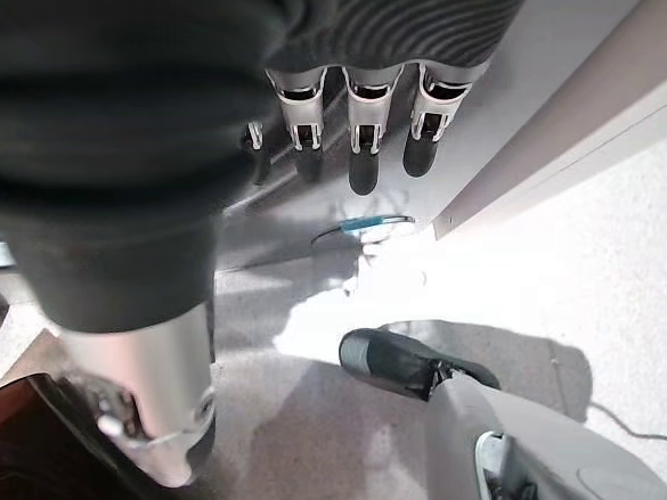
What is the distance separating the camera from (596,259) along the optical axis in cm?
59.6

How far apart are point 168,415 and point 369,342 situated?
1.538 feet

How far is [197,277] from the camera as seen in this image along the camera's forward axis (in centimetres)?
7.8

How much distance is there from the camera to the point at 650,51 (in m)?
0.153

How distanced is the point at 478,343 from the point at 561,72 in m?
0.459

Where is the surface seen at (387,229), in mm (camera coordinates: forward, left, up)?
(505, -74, 28)

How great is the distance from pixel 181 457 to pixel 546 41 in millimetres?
207

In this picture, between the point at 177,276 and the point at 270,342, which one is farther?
the point at 270,342

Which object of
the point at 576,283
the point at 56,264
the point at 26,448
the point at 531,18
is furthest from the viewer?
the point at 576,283

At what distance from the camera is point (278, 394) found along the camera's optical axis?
0.555 meters

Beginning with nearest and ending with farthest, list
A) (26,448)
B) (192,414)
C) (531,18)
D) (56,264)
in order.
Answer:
(56,264), (192,414), (531,18), (26,448)

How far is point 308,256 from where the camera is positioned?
0.596m

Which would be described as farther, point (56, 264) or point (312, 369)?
point (312, 369)

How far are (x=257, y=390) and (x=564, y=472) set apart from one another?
47.2 centimetres

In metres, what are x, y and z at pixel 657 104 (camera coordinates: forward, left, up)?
(0.175, -0.149, 0.067)

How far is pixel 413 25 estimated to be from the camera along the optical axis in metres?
0.073

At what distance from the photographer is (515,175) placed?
0.290 metres

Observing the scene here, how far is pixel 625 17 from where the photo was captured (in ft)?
0.510

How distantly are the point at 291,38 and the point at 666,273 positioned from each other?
75.8 cm

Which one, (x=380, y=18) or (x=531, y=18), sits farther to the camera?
(x=531, y=18)

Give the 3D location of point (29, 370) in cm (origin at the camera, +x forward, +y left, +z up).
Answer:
(50.0, 44.4, -17.6)

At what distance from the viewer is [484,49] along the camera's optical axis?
0.085m

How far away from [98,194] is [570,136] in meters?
0.242
